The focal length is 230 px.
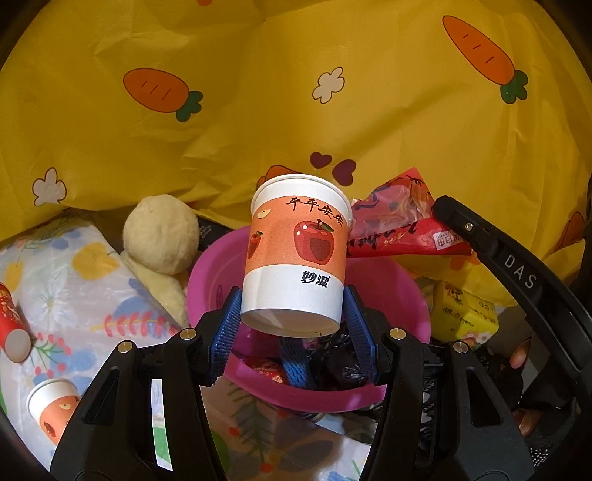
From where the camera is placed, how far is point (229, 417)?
0.478 feet

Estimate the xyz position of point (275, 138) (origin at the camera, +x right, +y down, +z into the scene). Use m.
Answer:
(-0.032, -0.179, 0.389)

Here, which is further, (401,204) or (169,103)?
(169,103)

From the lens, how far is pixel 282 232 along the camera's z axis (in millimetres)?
112

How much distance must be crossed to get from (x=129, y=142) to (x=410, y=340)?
46.5 cm

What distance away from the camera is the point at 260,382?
4.69 inches

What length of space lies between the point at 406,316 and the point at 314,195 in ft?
0.596

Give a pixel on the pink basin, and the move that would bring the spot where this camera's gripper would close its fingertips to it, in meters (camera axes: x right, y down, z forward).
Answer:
(207, 273), offset (-0.080, 0.001, 0.069)

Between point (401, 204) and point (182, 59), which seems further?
point (182, 59)

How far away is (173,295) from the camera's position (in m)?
0.328

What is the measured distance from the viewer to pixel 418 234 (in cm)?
14.4

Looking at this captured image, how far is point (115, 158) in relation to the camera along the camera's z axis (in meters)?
0.287

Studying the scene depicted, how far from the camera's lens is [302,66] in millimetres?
314

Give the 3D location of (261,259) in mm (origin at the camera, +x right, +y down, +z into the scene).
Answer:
(-15, 12, 108)

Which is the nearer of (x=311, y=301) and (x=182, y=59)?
(x=311, y=301)

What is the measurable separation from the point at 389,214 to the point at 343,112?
0.768ft

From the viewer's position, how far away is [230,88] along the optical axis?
373 millimetres

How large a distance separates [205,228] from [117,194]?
0.682ft

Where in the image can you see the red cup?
(11, 325)
